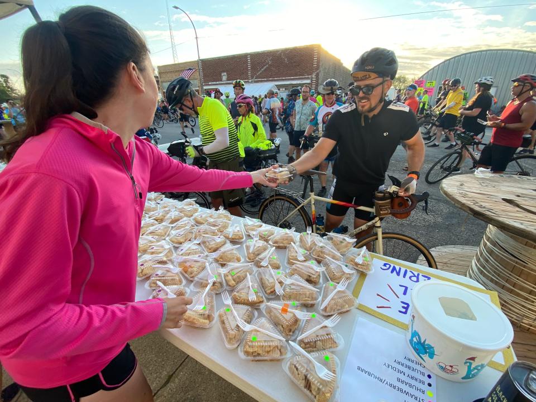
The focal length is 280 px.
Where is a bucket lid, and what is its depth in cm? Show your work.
Position in the image: (463, 315)
Edge pixels: (414, 289), (511, 340)
Apparent span = √((511 - 414)² + (340 - 289)²) = 110 px
Real span ≈ 24.5 cm
Distance from the camera = focal length · real span / apparent span = 280 · 24.5 / 110 = 62.4 cm
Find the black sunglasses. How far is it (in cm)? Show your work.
Position in the image: (364, 89)
Edge pixels: (350, 92), (384, 81)
Apparent span = √((384 - 350)² + (92 - 81)²) = 36 px
Real span ≈ 17.1 cm
Distance from the camera = focal length · real span / apparent span = 280 · 17.1 / 36 = 133.0 cm
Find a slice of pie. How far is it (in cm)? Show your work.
Position in the image: (231, 325)
Edge pixels: (226, 347), (239, 305)
Apparent span = √((239 - 226)² + (347 - 305)²) = 44 px
Real span ≈ 11.6 cm
Distance from the camera = focal length · real span / apparent span = 280 · 11.6 / 44 = 73.8 cm
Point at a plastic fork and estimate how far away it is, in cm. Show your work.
Position in the image: (316, 364)
Edge pixels: (289, 340), (331, 379)
Apparent span = √((331 - 289)² + (379 - 340)²) = 57 px
Real span ≈ 12.7 cm
Distance from the camera = focal length · real span / apparent span = 280 · 12.7 / 57 = 62.4 cm
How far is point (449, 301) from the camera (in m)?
0.66
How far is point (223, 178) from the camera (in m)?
1.12
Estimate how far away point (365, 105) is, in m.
1.35
